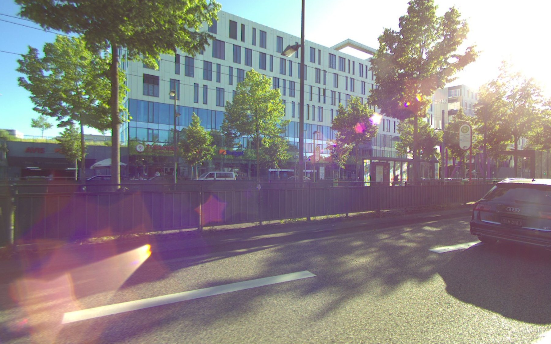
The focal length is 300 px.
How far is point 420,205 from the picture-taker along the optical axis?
1073 cm

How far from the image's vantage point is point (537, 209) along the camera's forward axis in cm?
466

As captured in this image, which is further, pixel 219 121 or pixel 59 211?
pixel 219 121

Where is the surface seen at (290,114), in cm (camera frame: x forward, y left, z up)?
(5321, -264, 984)

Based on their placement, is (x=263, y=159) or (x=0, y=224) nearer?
(x=0, y=224)

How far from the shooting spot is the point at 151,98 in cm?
4026

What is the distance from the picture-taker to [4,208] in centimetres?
449

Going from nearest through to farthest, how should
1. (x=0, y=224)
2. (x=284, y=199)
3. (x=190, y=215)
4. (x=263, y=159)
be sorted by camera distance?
1. (x=0, y=224)
2. (x=190, y=215)
3. (x=284, y=199)
4. (x=263, y=159)

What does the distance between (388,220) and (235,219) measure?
451 centimetres

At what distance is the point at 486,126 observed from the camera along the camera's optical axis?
55.9 feet

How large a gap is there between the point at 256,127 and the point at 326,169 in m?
39.2

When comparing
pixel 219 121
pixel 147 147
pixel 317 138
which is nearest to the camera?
pixel 219 121

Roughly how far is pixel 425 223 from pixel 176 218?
7.22 meters

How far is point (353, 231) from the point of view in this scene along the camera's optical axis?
756 centimetres

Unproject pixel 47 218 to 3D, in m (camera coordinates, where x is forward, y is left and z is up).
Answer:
(4.78, 3.55, -0.69)

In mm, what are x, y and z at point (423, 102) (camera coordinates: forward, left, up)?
(11081, -5487, 2463)

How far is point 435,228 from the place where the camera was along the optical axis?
8219mm

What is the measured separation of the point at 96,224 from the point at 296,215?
427cm

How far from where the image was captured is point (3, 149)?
40.4 meters

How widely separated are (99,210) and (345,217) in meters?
5.85

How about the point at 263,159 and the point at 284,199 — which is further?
the point at 263,159

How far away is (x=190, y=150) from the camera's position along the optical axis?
29.8 meters

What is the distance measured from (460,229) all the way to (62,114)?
16831mm
